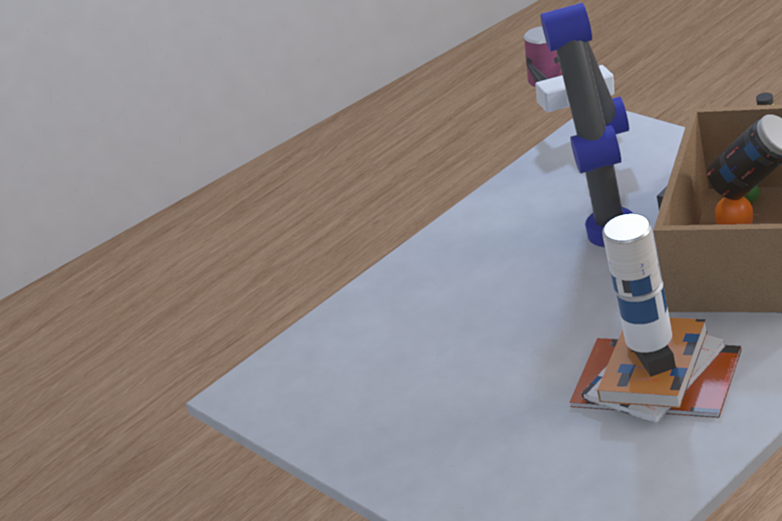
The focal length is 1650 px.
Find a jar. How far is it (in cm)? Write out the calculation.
Location: (748, 159)
Edges: (735, 140), (767, 175)
Apparent size = √((767 − 735)² + (175 − 140)²) = 47 px
Real size ≈ 8.2 cm
Depth = focal length × real size / apparent size = 1650 × 8.2 / 47 = 287.9 cm
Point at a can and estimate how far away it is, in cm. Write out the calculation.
Location: (631, 256)
Edges: (624, 215), (639, 297)
Apparent size = √((639 − 624)² + (297 − 215)²) = 83 px
Real size ≈ 12.7 cm
Depth = focal length × real size / apparent size = 1650 × 12.7 / 83 = 252.5 cm
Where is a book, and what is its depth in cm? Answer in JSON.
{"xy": [660, 387], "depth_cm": 255.9}
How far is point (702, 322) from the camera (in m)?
2.666
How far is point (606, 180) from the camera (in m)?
2.922
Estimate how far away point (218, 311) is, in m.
4.704
